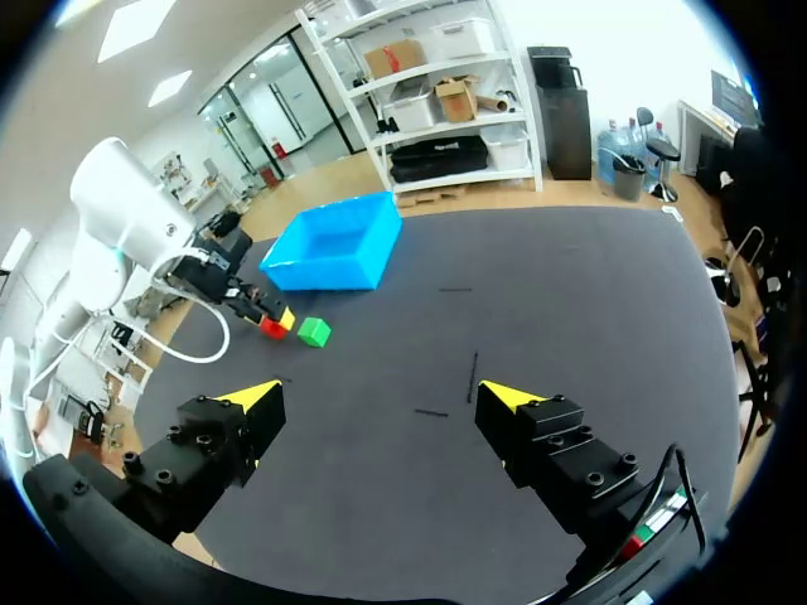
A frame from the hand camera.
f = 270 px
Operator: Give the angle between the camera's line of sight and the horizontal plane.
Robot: About 47 deg.
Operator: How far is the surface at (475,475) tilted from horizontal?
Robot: About 0 deg.
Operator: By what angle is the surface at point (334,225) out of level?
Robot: About 84 deg.
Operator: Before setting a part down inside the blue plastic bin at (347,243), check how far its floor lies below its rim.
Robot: About 7.1 centimeters.
